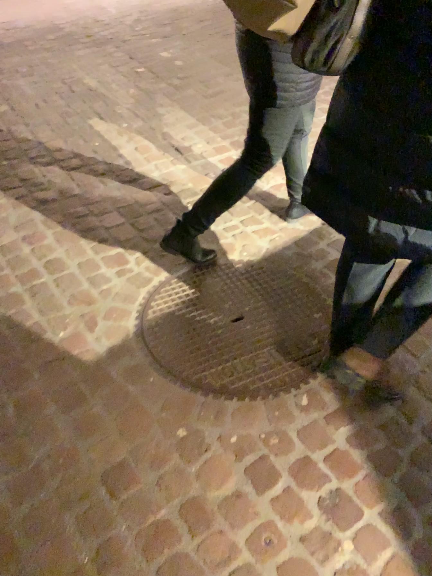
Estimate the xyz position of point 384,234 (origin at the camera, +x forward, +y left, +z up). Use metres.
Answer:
(1.18, -0.38, 0.12)

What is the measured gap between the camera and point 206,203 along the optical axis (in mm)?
1899

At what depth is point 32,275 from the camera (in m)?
1.99

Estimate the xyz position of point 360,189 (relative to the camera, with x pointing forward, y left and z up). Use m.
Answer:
(1.14, -0.32, 0.22)

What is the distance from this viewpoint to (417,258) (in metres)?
1.21

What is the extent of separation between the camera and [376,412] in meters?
1.57

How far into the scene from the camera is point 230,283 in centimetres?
202

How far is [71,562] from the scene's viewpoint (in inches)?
47.6

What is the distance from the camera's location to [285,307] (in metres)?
1.92

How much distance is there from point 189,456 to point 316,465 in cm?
35

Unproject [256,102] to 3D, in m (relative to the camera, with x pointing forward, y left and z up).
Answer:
(1.64, -0.13, 0.59)

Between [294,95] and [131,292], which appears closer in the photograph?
[294,95]

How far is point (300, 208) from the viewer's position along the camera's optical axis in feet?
7.44

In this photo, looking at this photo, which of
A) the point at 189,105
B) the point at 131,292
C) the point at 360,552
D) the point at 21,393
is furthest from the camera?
the point at 189,105

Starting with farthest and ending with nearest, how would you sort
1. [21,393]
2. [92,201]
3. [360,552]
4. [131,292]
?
[92,201] > [131,292] > [21,393] > [360,552]

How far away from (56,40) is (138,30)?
72 centimetres

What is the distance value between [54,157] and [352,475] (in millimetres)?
2161

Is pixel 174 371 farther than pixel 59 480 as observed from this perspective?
Yes

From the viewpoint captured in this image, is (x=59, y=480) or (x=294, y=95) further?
(x=294, y=95)

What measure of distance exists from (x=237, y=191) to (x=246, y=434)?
862 mm

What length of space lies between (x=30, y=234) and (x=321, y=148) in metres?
1.47

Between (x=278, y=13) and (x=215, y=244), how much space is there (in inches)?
54.9

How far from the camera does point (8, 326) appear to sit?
178 cm
